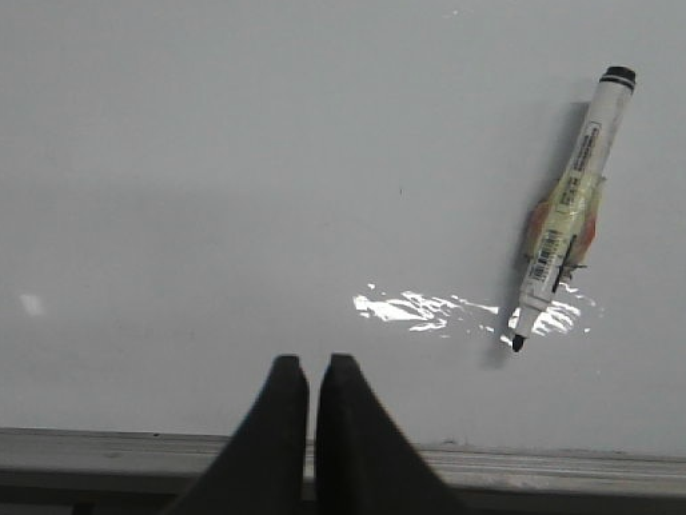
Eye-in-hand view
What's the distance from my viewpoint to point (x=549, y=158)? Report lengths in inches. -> 12.8
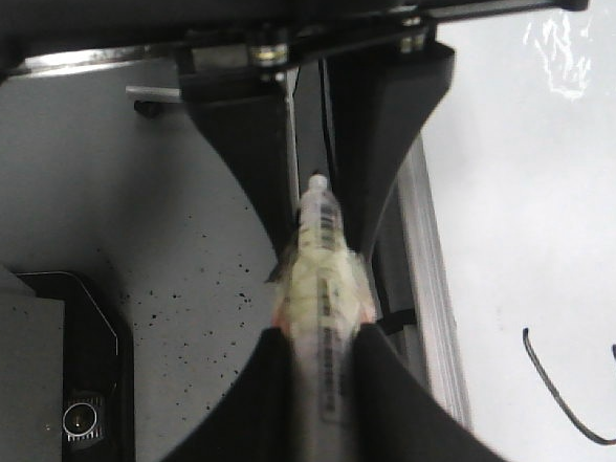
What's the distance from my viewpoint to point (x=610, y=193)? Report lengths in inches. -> 9.4
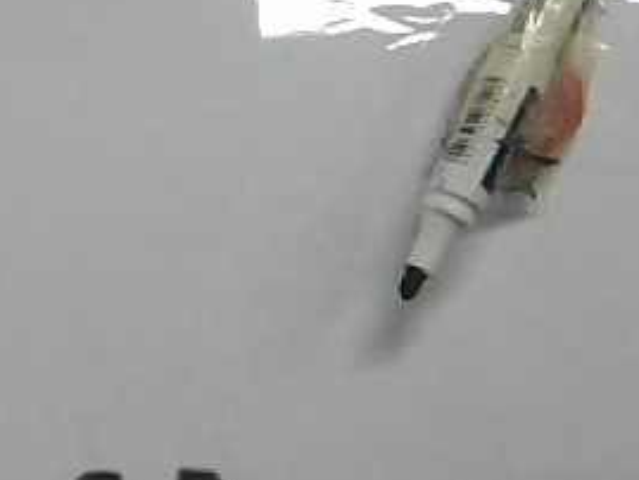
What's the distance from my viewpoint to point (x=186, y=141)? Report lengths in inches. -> 12.0
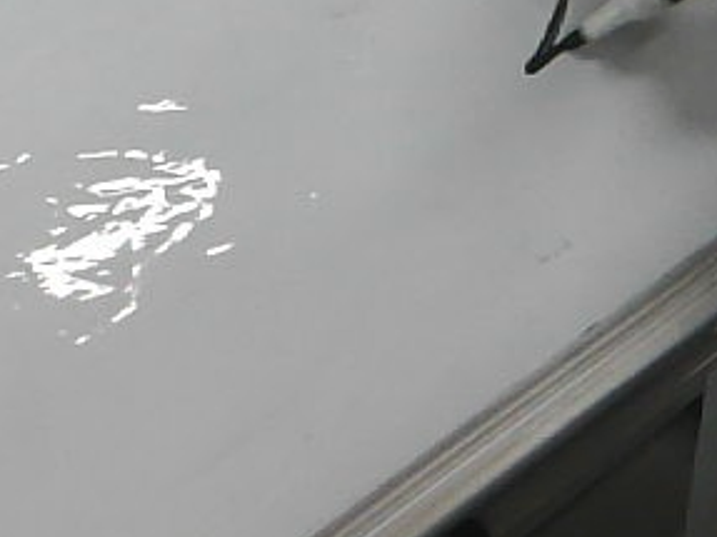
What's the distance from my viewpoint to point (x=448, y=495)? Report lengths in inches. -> 13.2
